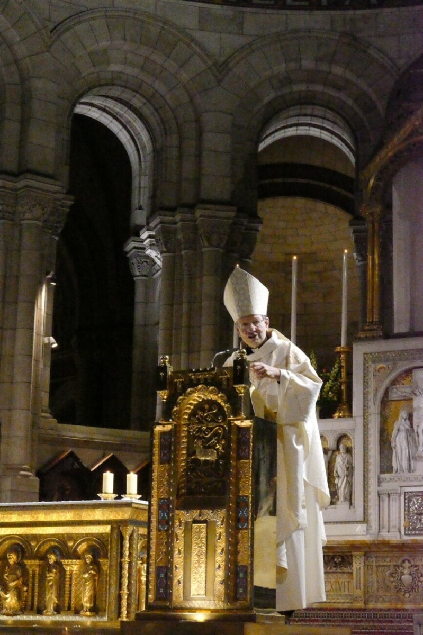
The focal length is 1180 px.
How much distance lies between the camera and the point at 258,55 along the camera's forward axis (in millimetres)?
16141

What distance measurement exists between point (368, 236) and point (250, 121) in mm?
3888

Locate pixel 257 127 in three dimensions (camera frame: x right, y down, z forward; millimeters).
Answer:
(623, -2602, 16188)

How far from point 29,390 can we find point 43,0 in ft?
16.8

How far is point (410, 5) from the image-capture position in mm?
16016

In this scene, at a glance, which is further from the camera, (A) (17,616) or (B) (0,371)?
(B) (0,371)

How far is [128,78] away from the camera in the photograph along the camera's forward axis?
16078 millimetres

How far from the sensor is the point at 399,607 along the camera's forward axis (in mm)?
10586

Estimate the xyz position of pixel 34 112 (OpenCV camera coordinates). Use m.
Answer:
(-2.26, -2.62, 15.12)

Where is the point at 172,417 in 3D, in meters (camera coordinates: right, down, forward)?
(-0.21, 0.53, 6.29)

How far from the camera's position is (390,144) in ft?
41.8

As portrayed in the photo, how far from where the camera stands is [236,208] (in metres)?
15.7

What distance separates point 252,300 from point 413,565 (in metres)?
4.98

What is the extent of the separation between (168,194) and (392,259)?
412 centimetres

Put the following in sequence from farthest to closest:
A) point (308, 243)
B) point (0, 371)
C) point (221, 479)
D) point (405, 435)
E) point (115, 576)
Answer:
point (308, 243), point (0, 371), point (405, 435), point (115, 576), point (221, 479)

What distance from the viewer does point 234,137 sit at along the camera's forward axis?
16016mm

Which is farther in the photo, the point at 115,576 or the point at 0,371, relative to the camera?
the point at 0,371

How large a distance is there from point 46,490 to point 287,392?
8.55m

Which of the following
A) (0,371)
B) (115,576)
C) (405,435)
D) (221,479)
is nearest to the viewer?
(221,479)

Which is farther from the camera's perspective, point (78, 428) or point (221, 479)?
point (78, 428)

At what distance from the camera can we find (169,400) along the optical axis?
20.8 ft

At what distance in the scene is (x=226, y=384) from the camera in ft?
20.4

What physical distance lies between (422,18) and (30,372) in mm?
7072
